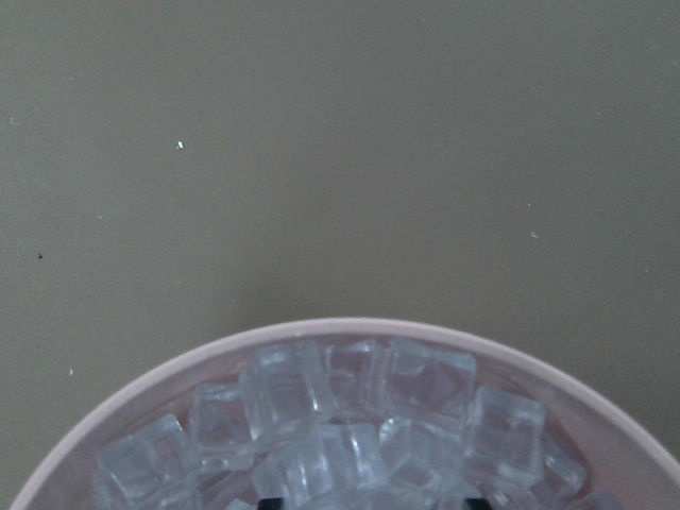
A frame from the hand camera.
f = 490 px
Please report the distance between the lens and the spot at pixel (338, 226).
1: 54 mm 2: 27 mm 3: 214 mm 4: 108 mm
3
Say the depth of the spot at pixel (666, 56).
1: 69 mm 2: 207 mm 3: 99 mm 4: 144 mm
2
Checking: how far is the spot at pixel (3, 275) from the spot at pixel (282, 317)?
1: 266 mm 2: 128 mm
2
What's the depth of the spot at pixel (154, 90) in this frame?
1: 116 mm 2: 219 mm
2
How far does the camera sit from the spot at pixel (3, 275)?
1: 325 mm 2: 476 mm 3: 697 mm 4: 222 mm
4
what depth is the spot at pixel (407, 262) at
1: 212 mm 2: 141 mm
1
